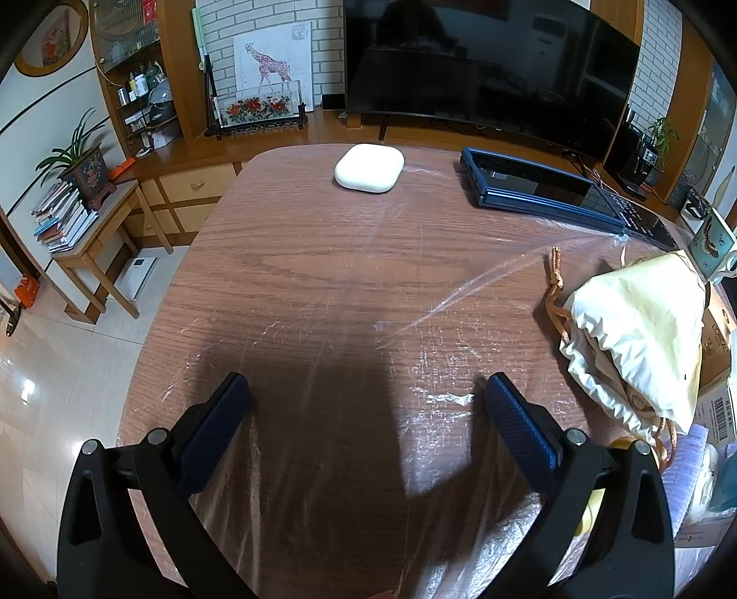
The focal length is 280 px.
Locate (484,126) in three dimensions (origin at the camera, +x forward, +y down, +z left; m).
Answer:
(0.899, -0.695, -0.470)

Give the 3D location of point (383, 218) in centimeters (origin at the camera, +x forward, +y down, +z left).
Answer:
(17.2, -5.1, -1.0)

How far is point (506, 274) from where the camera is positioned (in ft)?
0.480

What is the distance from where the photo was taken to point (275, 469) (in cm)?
9.0

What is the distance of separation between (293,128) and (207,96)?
0.558m

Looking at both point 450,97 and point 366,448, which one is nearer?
point 366,448

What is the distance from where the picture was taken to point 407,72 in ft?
2.461

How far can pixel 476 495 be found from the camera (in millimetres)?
84

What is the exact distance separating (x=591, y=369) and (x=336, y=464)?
0.122 metres

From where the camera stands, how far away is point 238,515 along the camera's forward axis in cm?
7.7

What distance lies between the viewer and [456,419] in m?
0.103

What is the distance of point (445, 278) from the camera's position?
0.144 m

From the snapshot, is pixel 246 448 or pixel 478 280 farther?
pixel 478 280

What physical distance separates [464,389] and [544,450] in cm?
5.1

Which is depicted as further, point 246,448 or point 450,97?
point 450,97

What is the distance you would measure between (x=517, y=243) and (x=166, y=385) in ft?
0.706

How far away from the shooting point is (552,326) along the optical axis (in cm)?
12.7

